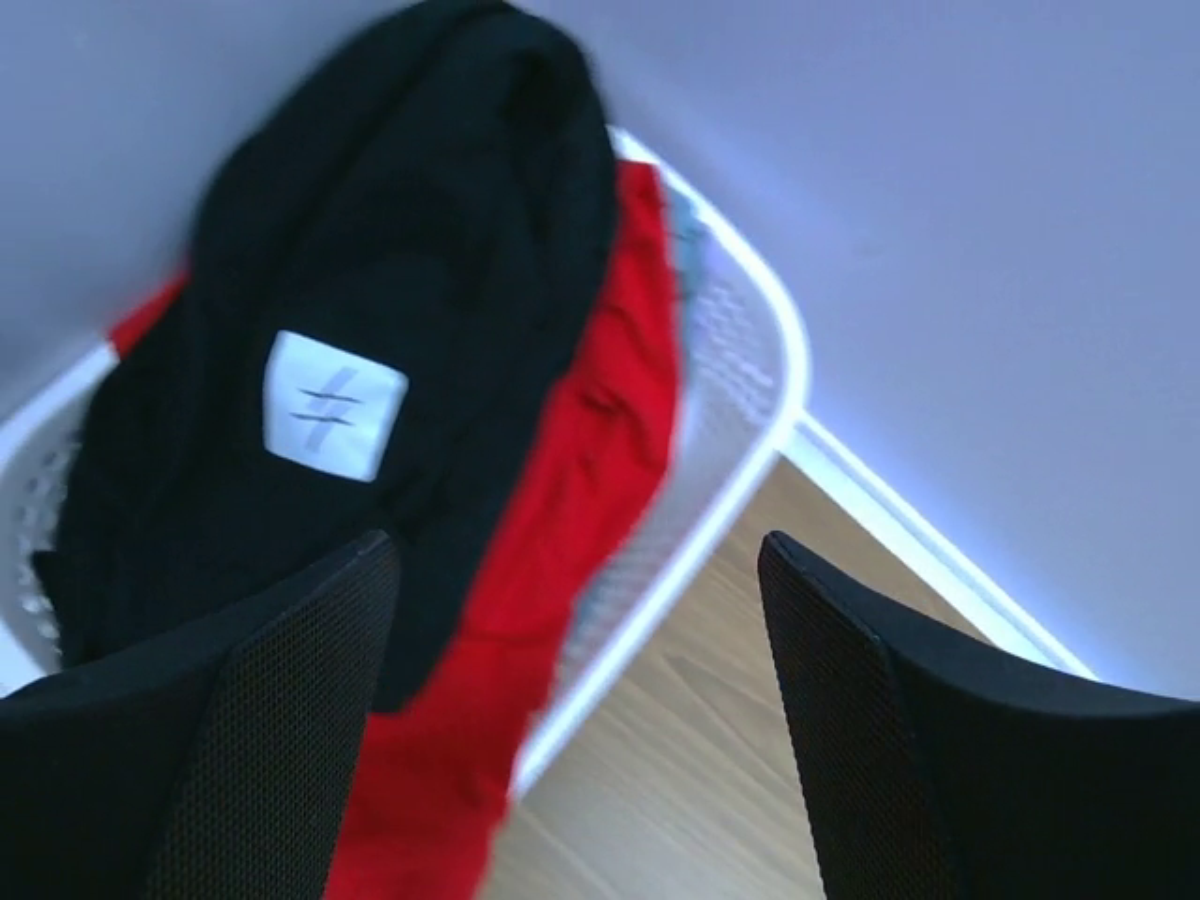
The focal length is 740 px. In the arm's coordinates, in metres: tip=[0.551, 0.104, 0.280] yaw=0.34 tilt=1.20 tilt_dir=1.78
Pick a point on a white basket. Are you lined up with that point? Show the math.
White basket: pixel (747, 366)
Going straight down, the gripper lands at: (464, 620)
Offset right in the image ≈ 0.140 m
Offset up in the image ≈ 0.134 m
Image right, in the arm's axes = (cos(yaw), sin(yaw)) = (cos(0.34), sin(0.34)) = (0.943, 0.333)
Image up, in the arm's axes = (-sin(yaw), cos(yaw)) = (-0.333, 0.943)
Move = offset right × image right + offset up × image up = 0.140 × (0.943, 0.333) + 0.134 × (-0.333, 0.943) = (0.087, 0.173) m
New position = tip + move = (0.551, 0.104) + (0.087, 0.173) = (0.638, 0.277) m
Distance to move = √(0.087² + 0.173²) = 0.194 m
Lined up (within 0.02 m)? 0.194 ≥ 0.02, so no
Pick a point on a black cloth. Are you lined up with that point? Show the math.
Black cloth: pixel (415, 216)
Going straight down, the gripper lands at: (464, 620)
Offset right in the image ≈ -0.035 m
Offset up in the image ≈ 0.138 m
Image right, in the arm's axes = (cos(yaw), sin(yaw)) = (cos(0.34), sin(0.34)) = (0.943, 0.333)
Image up, in the arm's axes = (-sin(yaw), cos(yaw)) = (-0.333, 0.943)
Move = offset right × image right + offset up × image up = -0.035 × (0.943, 0.333) + 0.138 × (-0.333, 0.943) = (-0.079, 0.118) m
New position = tip + move = (0.551, 0.104) + (-0.079, 0.118) = (0.472, 0.222) m
Distance to move = √((-0.079)² + 0.118²) = 0.142 m
Lined up (within 0.02 m)? 0.142 ≥ 0.02, so no
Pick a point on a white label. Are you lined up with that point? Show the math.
White label: pixel (330, 402)
Going straight down, the gripper lands at: (464, 620)
Offset right in the image ≈ -0.059 m
Offset up in the image ≈ 0.078 m
Image right, in the arm's axes = (cos(yaw), sin(yaw)) = (cos(0.34), sin(0.34)) = (0.943, 0.333)
Image up, in the arm's axes = (-sin(yaw), cos(yaw)) = (-0.333, 0.943)
Move = offset right × image right + offset up × image up = -0.059 × (0.943, 0.333) + 0.078 × (-0.333, 0.943) = (-0.082, 0.054) m
New position = tip + move = (0.551, 0.104) + (-0.082, 0.054) = (0.469, 0.158) m
Distance to move = √((-0.082)² + 0.054²) = 0.098 m
Lined up (within 0.02 m)? 0.098 ≥ 0.02, so no
